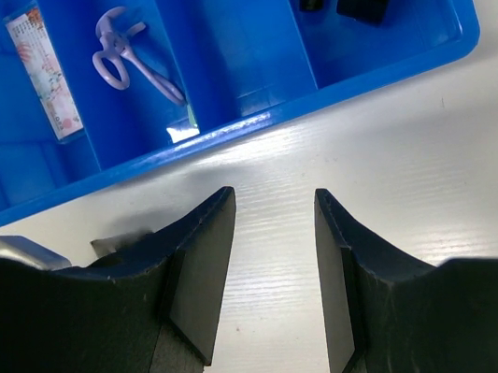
Is the blue divided bin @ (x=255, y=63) positioned to the left or right of the gripper in this frame? Answer in JSON.
=> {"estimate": "left"}
How far must I push the gripper forward so the fingertips line up with the blue divided bin in m? Answer in JSON.
=> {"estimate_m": 0.157}
